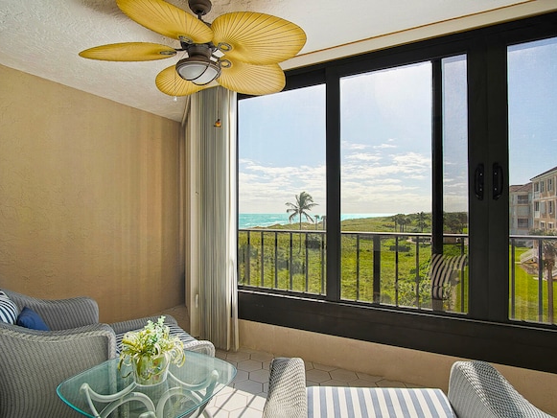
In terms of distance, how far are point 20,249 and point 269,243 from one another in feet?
6.80

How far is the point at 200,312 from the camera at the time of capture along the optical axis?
3153 millimetres

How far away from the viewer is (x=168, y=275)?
4.15 metres

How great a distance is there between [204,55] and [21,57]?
1.84m

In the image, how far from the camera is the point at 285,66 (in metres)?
2.87

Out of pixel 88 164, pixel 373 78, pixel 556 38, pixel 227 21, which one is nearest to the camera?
pixel 227 21

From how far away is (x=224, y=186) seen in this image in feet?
9.99

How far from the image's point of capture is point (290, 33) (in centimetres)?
144

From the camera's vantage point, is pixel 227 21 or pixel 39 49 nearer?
pixel 227 21

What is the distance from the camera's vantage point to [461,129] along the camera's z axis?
234 cm

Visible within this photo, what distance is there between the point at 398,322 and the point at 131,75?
290cm

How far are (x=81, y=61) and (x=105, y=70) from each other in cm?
19

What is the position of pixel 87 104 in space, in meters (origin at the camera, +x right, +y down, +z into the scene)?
(-1.83, -1.01, 3.23)

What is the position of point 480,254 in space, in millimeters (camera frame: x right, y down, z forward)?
(1348, 304, 2268)

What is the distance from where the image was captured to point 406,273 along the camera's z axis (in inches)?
101

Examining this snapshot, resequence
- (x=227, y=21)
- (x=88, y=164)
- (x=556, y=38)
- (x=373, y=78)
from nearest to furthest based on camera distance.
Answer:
(x=227, y=21), (x=556, y=38), (x=373, y=78), (x=88, y=164)

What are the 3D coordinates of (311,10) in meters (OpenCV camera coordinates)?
(0.20, -1.21, 2.06)

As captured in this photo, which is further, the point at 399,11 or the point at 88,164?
the point at 88,164

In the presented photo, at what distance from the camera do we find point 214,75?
1709 millimetres

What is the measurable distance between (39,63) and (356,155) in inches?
102

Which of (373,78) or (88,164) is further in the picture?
(88,164)

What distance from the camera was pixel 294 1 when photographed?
1.95 metres

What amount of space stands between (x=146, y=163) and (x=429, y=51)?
300cm
